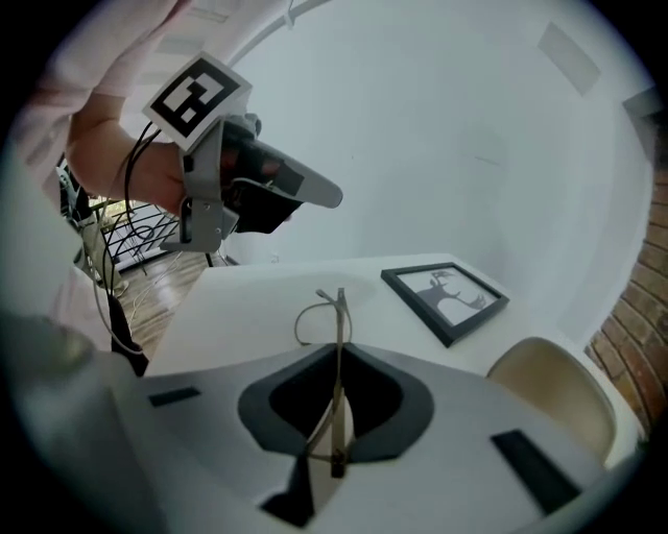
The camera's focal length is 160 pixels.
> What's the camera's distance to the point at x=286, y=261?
roughly 1020 mm
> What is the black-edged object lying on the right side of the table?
A framed picture
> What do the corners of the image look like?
Dark, from a wide-angle lens
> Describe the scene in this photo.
A white table stands near a plain white wall, with a framed deer picture and a tan, rounded object on it. On the left, a person's arm reaches in with a handheld device that has a black-and-white square marker attached. Part of a gripper fills the bottom of the view, and there is a brick wall at the far right.
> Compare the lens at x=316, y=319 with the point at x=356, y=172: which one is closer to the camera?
the lens at x=316, y=319
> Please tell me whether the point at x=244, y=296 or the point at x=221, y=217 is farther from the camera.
the point at x=244, y=296
